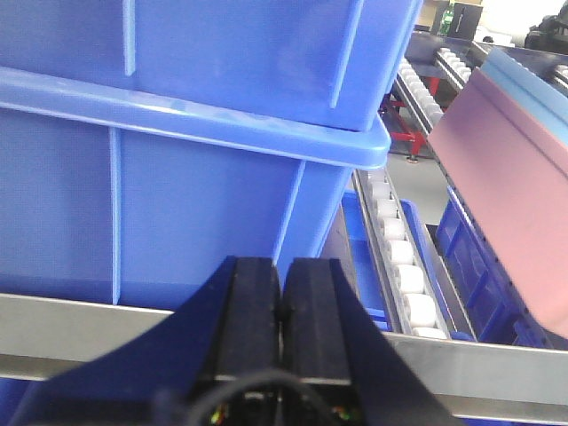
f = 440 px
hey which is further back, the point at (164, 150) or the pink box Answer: The pink box lies farther out.
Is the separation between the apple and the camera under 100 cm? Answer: I can't spot any apple.
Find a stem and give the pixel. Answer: I can't find the stem in this picture.
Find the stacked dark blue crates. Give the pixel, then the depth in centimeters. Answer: (177, 134), 23 cm
